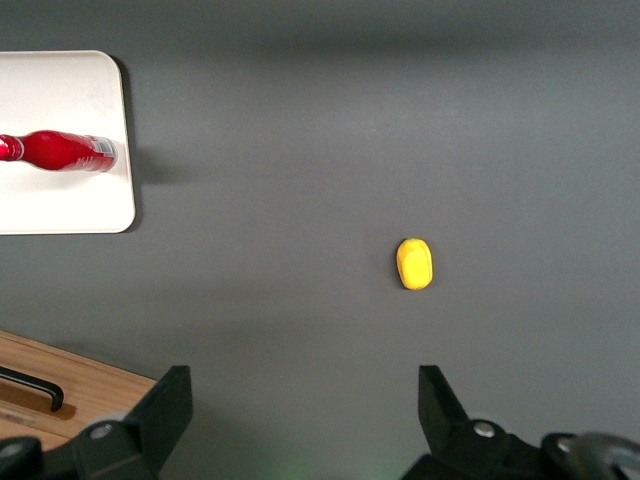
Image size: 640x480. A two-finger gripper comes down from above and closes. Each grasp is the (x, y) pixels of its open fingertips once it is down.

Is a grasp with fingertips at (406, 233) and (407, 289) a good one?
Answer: Yes

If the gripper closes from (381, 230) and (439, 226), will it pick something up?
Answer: No

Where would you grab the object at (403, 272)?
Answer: [[390, 262], [434, 260]]

